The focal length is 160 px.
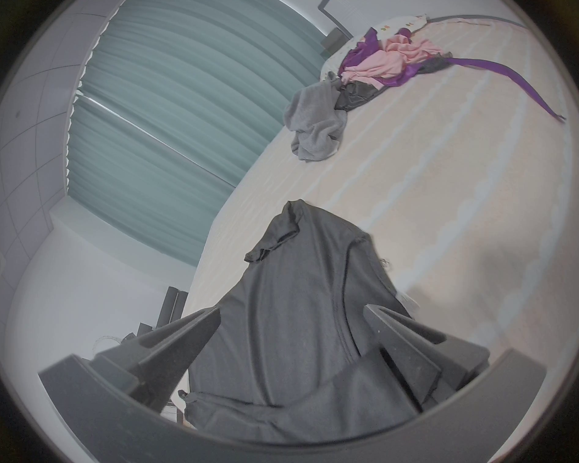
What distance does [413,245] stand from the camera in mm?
122

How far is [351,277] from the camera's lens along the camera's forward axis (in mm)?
153

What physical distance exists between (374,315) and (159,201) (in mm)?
2260

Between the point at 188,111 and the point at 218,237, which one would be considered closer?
the point at 218,237

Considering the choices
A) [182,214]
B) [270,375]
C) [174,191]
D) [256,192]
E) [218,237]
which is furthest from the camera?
[182,214]

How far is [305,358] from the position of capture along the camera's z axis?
141mm

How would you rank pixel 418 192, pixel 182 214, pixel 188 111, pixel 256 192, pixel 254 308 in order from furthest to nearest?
pixel 182 214 > pixel 188 111 > pixel 256 192 > pixel 254 308 > pixel 418 192

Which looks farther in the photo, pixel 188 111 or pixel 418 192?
pixel 188 111

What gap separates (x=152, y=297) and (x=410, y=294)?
105.04 inches

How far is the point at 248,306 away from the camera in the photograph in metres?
0.252

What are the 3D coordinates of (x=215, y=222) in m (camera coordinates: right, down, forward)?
(-0.627, -0.079, 1.273)

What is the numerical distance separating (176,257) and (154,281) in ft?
1.749

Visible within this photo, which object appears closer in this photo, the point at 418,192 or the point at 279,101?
the point at 418,192

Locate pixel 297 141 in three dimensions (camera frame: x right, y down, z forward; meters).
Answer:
(0.023, -0.266, 0.430)

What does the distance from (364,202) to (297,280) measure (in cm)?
13.7

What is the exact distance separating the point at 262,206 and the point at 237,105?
1.274 metres

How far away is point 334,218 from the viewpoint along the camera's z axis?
0.205 meters

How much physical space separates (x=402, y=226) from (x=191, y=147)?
176.6 cm

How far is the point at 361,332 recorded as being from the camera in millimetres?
116

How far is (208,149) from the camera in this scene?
1.336 meters

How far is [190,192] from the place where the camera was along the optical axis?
159.3 cm

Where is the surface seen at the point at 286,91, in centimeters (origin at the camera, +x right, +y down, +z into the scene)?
(-2.5, -124.0, 111.9)

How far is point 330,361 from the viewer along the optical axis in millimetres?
120
